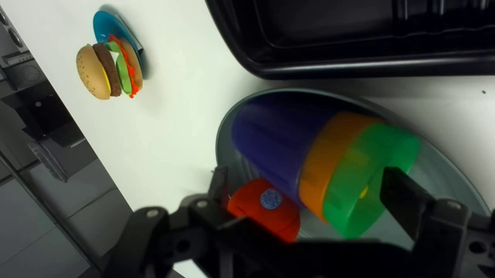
Q: Width across the toy burger, please. Use cm.
A: 7.0 centimetres
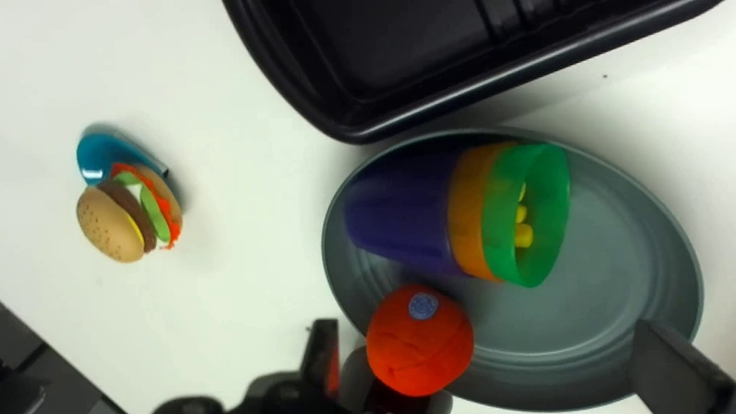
Q: Width across the red ball, please. Use cm.
A: 7.8 centimetres
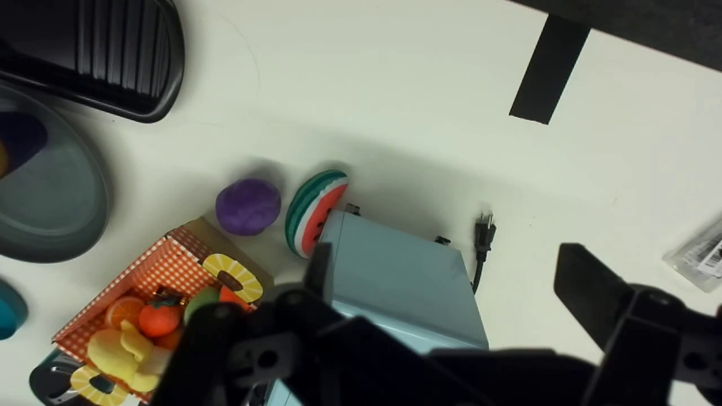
Q: Width across the purple toy, please. Use cm.
A: 8.0 centimetres
